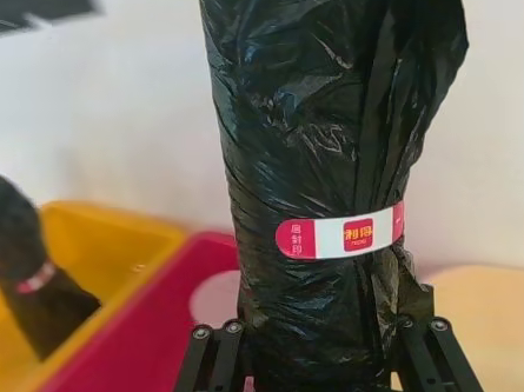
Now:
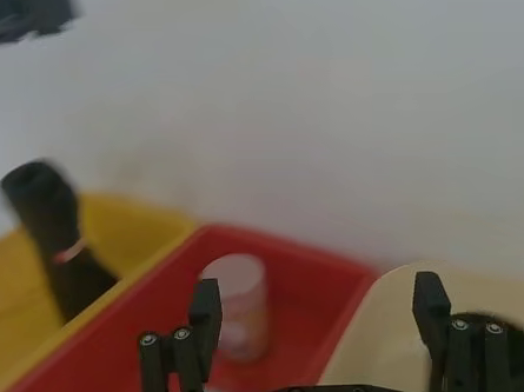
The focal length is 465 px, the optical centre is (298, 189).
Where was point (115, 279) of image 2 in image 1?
[98, 304]
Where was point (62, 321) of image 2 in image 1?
[39, 357]
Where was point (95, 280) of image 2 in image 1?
[72, 308]
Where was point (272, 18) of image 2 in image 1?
out of view
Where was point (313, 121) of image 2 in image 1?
hidden
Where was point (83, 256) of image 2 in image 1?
[55, 281]
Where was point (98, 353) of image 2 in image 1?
out of view
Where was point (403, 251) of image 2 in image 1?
[434, 252]
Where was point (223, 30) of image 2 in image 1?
out of view
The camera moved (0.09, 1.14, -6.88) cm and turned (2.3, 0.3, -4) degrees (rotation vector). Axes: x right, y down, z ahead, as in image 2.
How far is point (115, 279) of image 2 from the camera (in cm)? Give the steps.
Same point in image 1: (98, 304)
Lens distortion: small
Corrected for the turn = (98, 304) rotated by (-2.3, -0.3, 4) degrees = (85, 310)
Shift in y = 310 - 279 = 31 px
Pixels from centre = 310 - 189 = 121 px
Depth = (focal length · move down - pixels from centre · move ahead) / shift = (465 · 1.14 - 121 · (-6.88)) / 31 = (530.1 - (-832.48)) / 31 = 1362.58 / 31 = 44.0 cm
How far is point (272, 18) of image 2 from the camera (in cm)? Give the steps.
Same point in image 1: out of view, so can't triangulate
Estimated depth ≈ 34.3 cm
